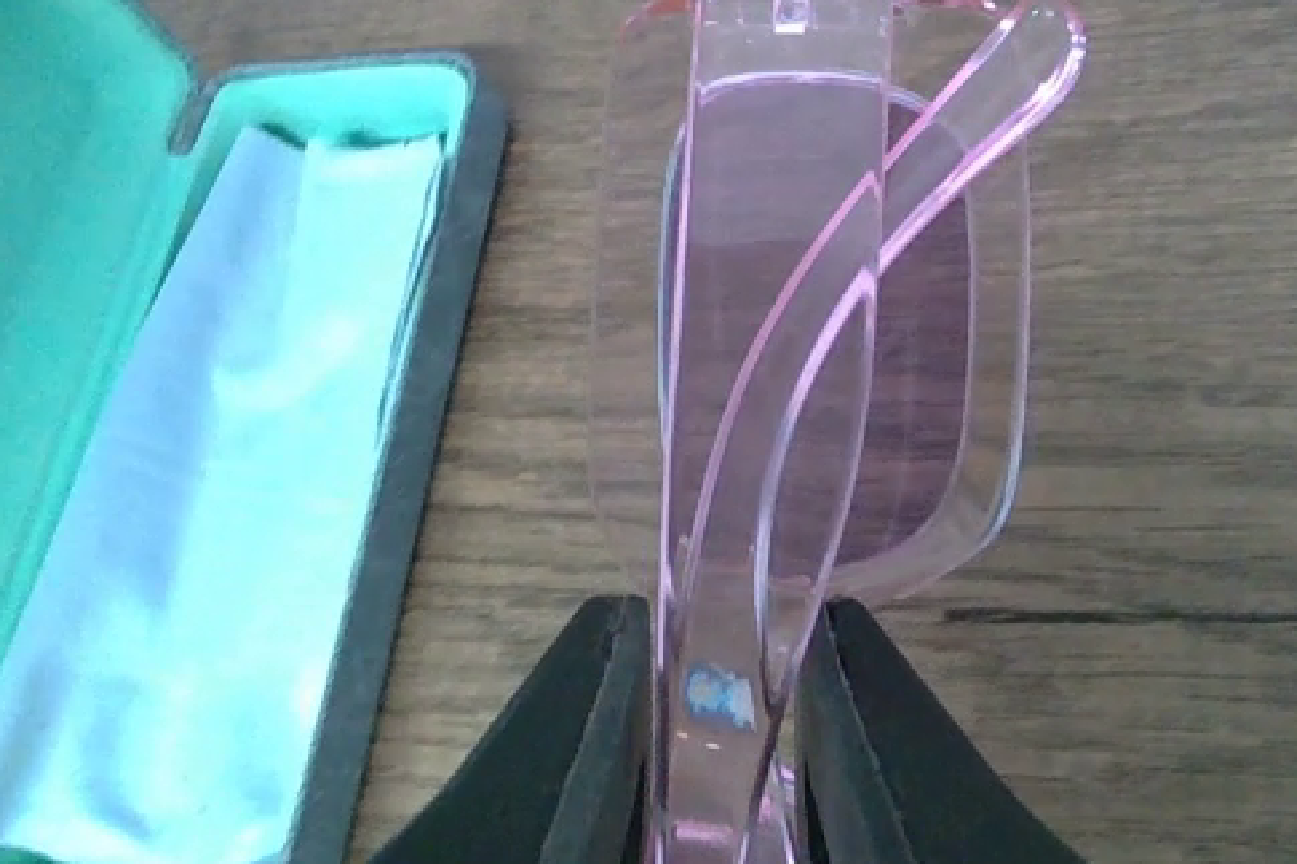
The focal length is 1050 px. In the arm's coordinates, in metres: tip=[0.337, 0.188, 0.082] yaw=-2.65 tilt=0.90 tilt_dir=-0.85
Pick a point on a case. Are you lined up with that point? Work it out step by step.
Case: pixel (44, 143)
Going straight down, the gripper lands at: (723, 660)
Error right in the image ≈ -0.134 m
Error up in the image ≈ 0.092 m
Image right, in the arm's axes = (cos(yaw), sin(yaw)) = (cos(-2.65), sin(-2.65)) = (-0.882, -0.472)
Image up, in the arm's axes = (-sin(yaw), cos(yaw)) = (0.472, -0.882)
Move = error right × image right + error up × image up = -0.134 × (-0.882, -0.472) + 0.092 × (0.472, -0.882) = (0.162, -0.018) m
Goal = tip + move = (0.337, 0.188) + (0.162, -0.018) = (0.499, 0.170) m
Length of the move = √(0.162² + (-0.018)²) = 0.163 m
Lined up (within 0.02 m)? 0.163 ≥ 0.02, so no
